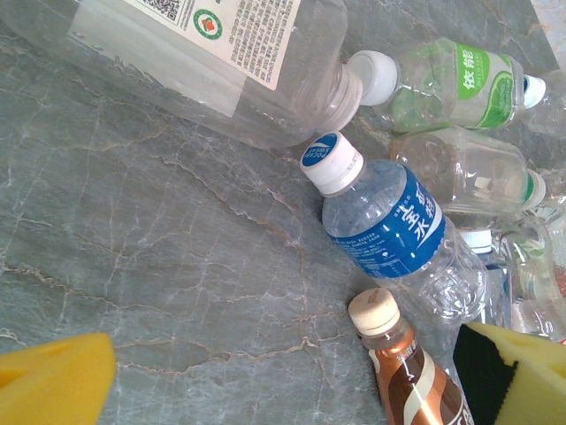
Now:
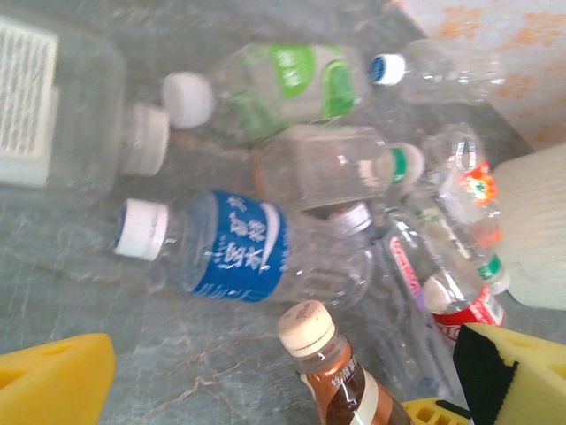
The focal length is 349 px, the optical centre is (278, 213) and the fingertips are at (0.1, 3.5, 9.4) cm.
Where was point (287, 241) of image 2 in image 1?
[445, 231]
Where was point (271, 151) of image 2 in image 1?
[420, 145]
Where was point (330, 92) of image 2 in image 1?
[494, 102]
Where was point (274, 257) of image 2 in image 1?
[434, 238]
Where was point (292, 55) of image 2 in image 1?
[474, 57]
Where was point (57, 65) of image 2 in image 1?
[299, 7]
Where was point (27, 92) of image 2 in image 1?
[275, 25]
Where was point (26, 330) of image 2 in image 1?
[189, 247]
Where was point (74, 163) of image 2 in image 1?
[293, 103]
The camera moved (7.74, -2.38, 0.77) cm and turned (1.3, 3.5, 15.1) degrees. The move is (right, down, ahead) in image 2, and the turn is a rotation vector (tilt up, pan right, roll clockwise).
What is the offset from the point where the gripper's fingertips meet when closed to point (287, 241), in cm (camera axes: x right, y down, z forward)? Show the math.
In image 1: (445, 231)
Lens distortion: small
Without the rotation = (445, 231) rotated by (-1.3, -3.5, -15.1) degrees = (420, 198)
Disparity in x = 420 - 287 = 133 px
Pixels from centre = 420 - 278 = 142 px
Depth = (focal length * move right - pixels from centre * move ahead) / disparity = (349 * 7.74 - 142 * 0.77) / 133 = (2701.26 - 109.34) / 133 = 2591.92 / 133 = 19.5 cm
Right of the camera = (x - centre x) * depth / focal length = (287 - 278) * 19.5 / 349 = 0.5 cm
Down from the camera = (y - centre y) * depth / focal length = (241 - 213) * 19.5 / 349 = 1.6 cm
Offset = (right, down, depth) - fingertips = (0.5, 1.6, 19.5) - (0.1, 3.5, 9.4) = (0.4, -1.9, 10.1) cm
If I closed now, would that point be between the fingertips? no
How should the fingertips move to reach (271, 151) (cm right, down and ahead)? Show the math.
In image 1: (420, 145)
Lens distortion: small
Without the rotation = (420, 145) rotated by (-1.3, -3.5, -15.1) degrees = (375, 123)
Disparity in x = 375 - 271 = 104 px
Pixels from centre = 375 - 278 = 97 px
Depth = (focal length * move right - pixels from centre * move ahead) / disparity = (349 * 7.74 - 97 * 0.77) / 104 = (2701.26 - 74.69) / 104 = 2626.57 / 104 = 25.3 cm
Right of the camera = (x - centre x) * depth / focal length = (271 - 278) * 25.3 / 349 = -0.5 cm
Down from the camera = (y - centre y) * depth / focal length = (151 - 213) * 25.3 / 349 = -4.5 cm
Offset = (right, down, depth) - fingertips = (-0.5, -4.5, 25.3) - (0.1, 3.5, 9.4) = (-0.6, -8.0, 15.9) cm
If I closed now, would that point be between the fingertips? no
